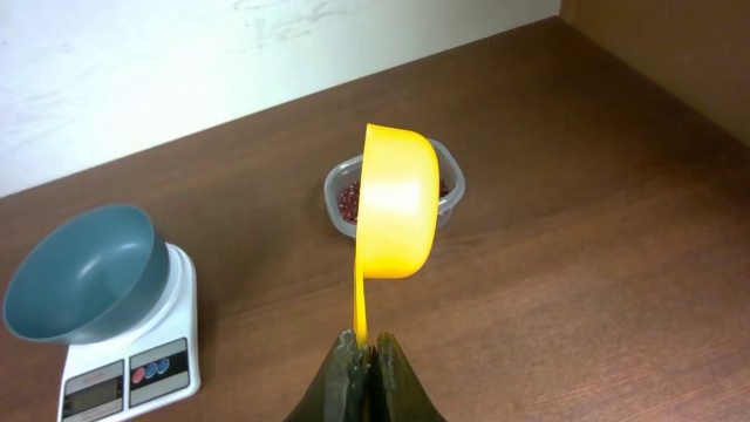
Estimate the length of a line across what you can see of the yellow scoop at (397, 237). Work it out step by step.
Actual span ~ 2.6 cm
Edges: (357, 234), (431, 241)
Span in pixels = sqrt((431 - 357)**2 + (241 - 234)**2) = 74 px
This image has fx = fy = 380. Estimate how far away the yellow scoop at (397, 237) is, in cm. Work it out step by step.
Depth = focal length * actual span / span in pixels = 380 * 2.6 / 74 = 13.4 cm
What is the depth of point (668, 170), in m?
0.485
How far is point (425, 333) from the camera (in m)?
0.411
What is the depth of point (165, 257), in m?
0.446
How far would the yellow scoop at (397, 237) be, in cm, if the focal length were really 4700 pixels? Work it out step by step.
Depth = focal length * actual span / span in pixels = 4700 * 2.6 / 74 = 165.1 cm
